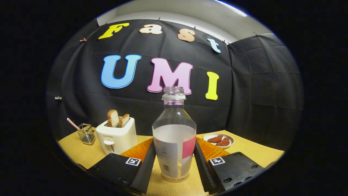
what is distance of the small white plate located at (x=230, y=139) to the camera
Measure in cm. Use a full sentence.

In this image, the depth of the small white plate located at (x=230, y=139) is roughly 42.3 cm.

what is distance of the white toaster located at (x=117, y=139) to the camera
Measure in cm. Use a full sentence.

In this image, the depth of the white toaster located at (x=117, y=139) is roughly 19.5 cm.

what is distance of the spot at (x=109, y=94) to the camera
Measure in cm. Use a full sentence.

In this image, the depth of the spot at (x=109, y=94) is roughly 47.0 cm.

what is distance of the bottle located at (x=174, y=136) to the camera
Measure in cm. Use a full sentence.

In this image, the depth of the bottle located at (x=174, y=136) is roughly 9.5 cm.

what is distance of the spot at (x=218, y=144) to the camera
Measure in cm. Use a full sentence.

In this image, the depth of the spot at (x=218, y=144) is roughly 39.6 cm.

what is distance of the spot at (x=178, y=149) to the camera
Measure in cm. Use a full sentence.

In this image, the depth of the spot at (x=178, y=149) is roughly 9.4 cm.

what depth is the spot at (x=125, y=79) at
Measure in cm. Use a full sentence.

The distance from the camera to the spot at (x=125, y=79) is 50.9 cm.

